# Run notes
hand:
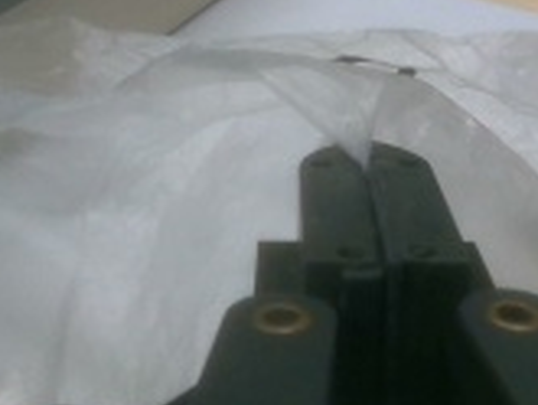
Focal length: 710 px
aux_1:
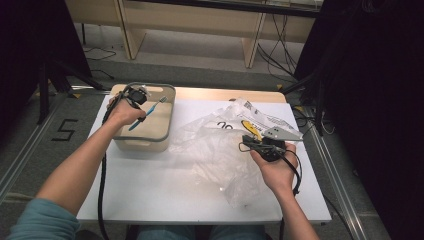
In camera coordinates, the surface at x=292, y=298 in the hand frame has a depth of 0.074m.
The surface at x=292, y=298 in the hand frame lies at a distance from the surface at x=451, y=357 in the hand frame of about 0.018m.
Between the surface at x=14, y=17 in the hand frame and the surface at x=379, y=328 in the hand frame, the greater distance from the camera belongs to the surface at x=14, y=17 in the hand frame.
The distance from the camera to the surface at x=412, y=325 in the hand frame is 0.078m.
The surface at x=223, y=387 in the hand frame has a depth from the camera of 0.062m.
